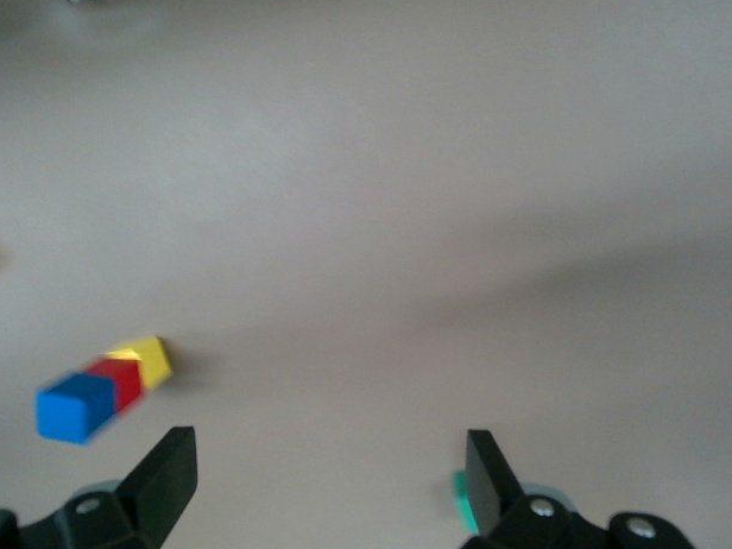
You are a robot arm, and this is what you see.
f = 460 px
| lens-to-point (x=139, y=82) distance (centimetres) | 50.2 |
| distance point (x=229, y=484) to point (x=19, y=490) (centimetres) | 31.9 |
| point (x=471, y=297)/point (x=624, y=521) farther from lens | point (x=471, y=297) |
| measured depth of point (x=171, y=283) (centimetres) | 55.4 |
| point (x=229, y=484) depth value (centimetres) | 61.2 |
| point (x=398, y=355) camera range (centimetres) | 54.3 |
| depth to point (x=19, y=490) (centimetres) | 65.5 |
